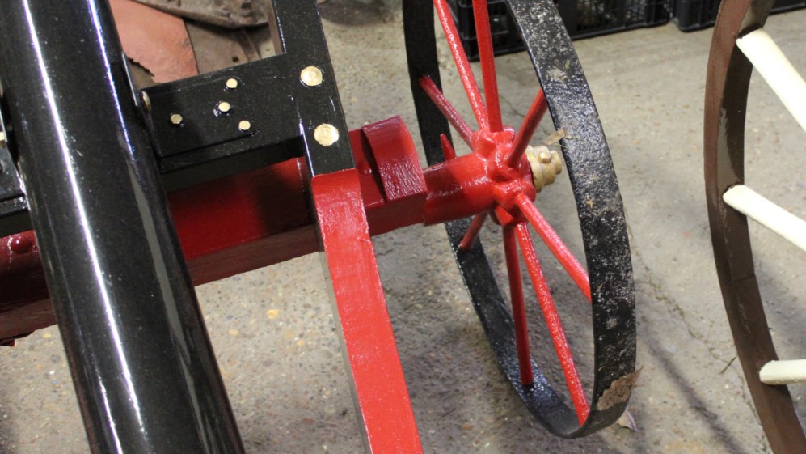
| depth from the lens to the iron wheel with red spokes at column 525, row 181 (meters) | 1.9 |
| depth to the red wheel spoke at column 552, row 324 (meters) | 1.8 |
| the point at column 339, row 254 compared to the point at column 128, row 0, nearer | point at column 339, row 254 |
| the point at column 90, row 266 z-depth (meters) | 1.3 |
